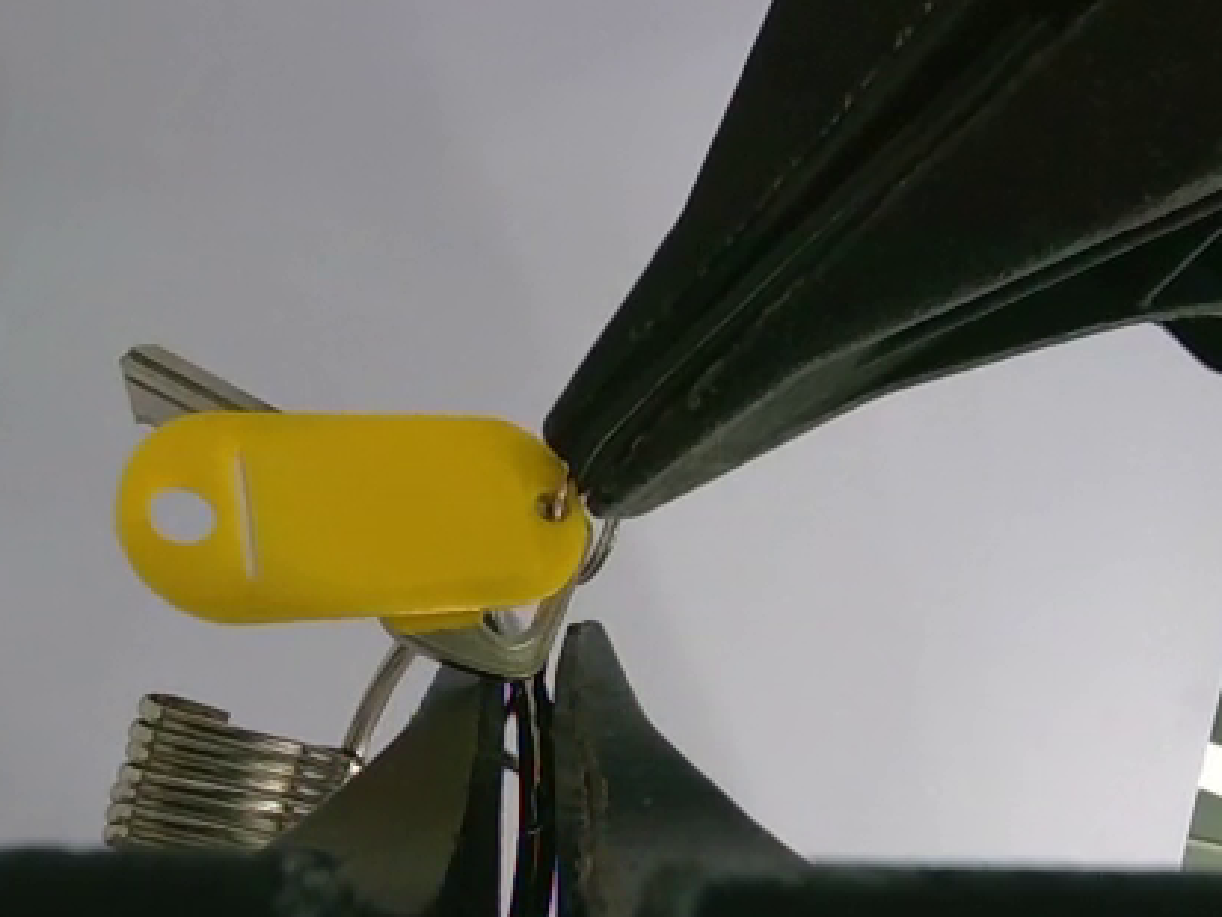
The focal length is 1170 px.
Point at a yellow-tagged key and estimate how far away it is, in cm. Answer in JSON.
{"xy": [336, 514], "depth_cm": 11.5}
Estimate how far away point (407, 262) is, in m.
0.709
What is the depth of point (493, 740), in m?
0.099
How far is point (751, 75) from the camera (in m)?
0.121
